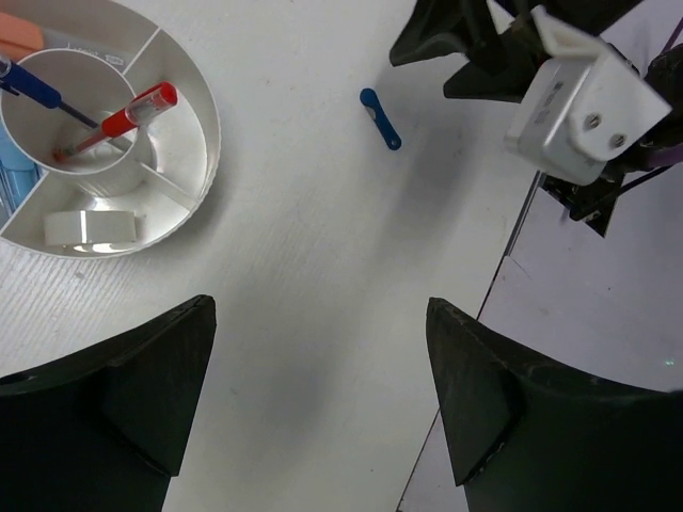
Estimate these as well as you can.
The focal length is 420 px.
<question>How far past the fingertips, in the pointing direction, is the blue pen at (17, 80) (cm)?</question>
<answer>~9.9 centimetres</answer>
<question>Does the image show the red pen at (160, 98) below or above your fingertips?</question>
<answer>above</answer>
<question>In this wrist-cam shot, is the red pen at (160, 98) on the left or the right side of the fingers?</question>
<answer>left</answer>
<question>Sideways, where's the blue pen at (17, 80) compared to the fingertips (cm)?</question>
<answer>13.9 centimetres to the left</answer>
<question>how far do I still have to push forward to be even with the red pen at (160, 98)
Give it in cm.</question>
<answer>~8.9 centimetres</answer>
